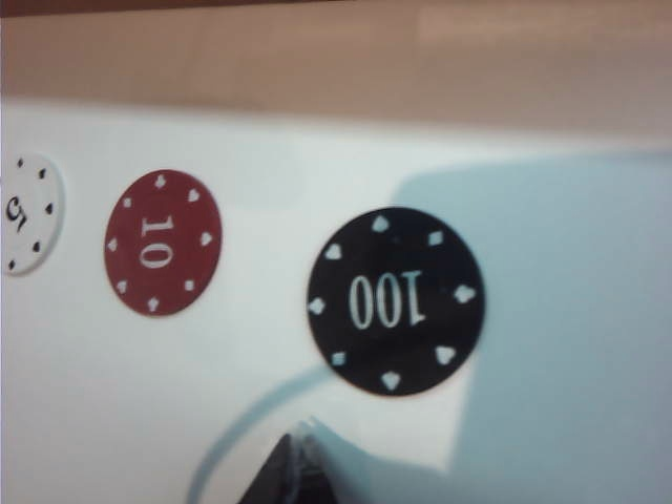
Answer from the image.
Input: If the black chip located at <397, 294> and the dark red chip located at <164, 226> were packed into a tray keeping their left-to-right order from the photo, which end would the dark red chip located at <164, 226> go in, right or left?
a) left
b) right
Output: a)
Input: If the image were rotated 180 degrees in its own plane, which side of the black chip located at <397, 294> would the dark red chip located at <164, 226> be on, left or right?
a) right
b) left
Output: a)
